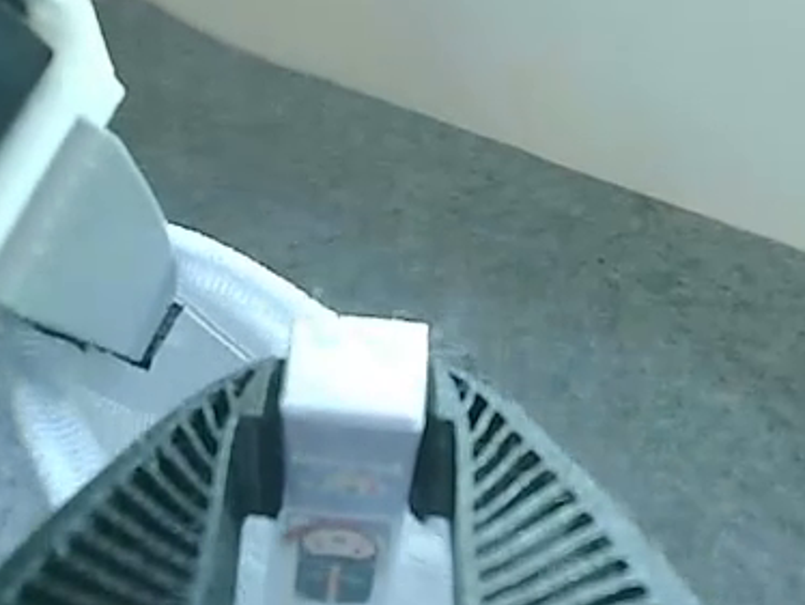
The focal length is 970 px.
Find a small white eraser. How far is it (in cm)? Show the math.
Location: (354, 401)
Edge pixels: (285, 487), (408, 495)
Size in the image = √((408 - 285)² + (495 - 487)²) = 123 px
Real size ≈ 1.5 cm
Distance from the camera = focal length · real size / size in the image = 970 · 1.5 / 123 = 11.8 cm
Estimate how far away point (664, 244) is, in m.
0.47
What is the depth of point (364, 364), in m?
0.11
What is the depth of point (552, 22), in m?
0.49
